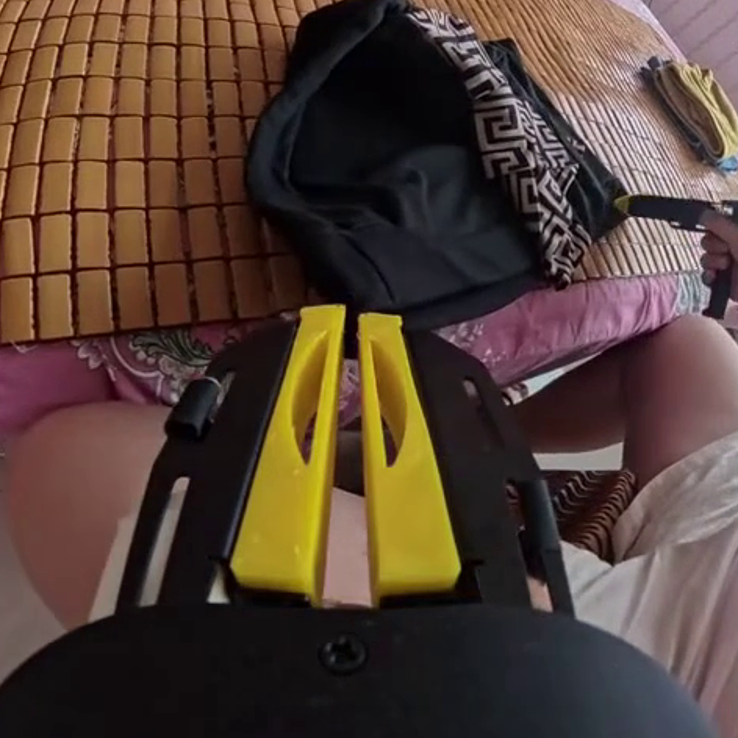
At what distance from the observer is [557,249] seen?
37.0 centimetres

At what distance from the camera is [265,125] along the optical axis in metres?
0.295

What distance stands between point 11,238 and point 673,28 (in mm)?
2548

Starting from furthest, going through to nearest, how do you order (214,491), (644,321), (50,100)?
(644,321), (50,100), (214,491)

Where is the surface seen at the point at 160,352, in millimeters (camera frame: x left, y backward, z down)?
(135, -267, -8)

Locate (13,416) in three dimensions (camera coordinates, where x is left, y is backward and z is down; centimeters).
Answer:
(23.3, -23.4, 4.0)

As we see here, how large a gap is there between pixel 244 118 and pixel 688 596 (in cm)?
50.0

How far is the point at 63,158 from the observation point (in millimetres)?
242

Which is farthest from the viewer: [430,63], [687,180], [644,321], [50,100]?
[687,180]

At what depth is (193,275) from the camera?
27.3 centimetres

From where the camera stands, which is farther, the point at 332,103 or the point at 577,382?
the point at 577,382

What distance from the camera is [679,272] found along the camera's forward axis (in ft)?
1.813

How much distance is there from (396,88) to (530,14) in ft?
1.730

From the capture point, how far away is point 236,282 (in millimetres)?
283

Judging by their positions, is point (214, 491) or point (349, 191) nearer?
point (214, 491)

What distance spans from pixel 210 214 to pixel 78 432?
0.556 ft

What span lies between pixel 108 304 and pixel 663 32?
187.3cm

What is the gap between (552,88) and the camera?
21.09 inches

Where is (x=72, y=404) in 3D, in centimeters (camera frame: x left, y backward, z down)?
(19.3, -25.0, 2.8)

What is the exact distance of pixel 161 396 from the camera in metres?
0.276

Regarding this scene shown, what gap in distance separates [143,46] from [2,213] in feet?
0.631

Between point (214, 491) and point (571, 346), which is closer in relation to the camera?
point (214, 491)

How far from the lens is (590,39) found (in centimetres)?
68.5
